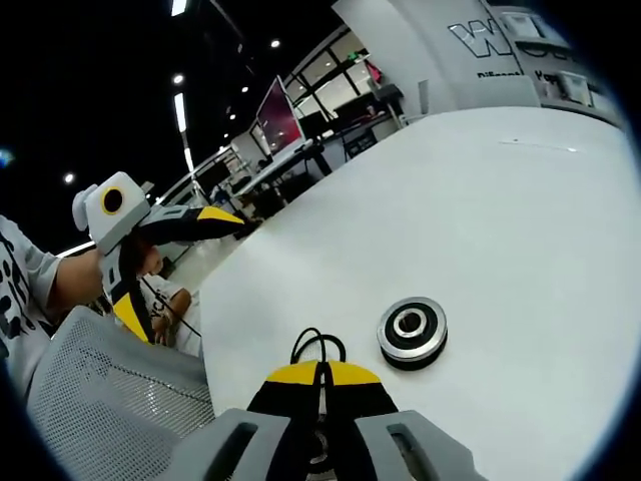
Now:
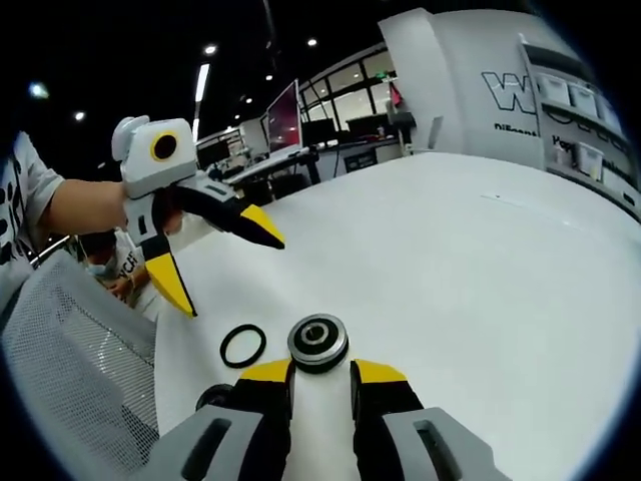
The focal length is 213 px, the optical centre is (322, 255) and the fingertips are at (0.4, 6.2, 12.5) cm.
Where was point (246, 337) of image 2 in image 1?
[313, 347]
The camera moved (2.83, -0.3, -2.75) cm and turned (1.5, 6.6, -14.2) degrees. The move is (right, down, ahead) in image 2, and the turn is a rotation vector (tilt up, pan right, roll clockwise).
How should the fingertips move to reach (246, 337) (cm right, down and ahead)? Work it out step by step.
Match in image 1: (313, 347)
Lens distortion: too large to triangulate
Depth ~ 17.1 cm
Right of the camera ~ -6.8 cm
Down from the camera ~ 7.3 cm
From the fingertips = (right, down, depth) - fingertips = (-6.8, 7.3, 17.1) - (0.4, 6.2, 12.5) = (-7.2, 1.1, 4.6) cm
Between the fingers? no
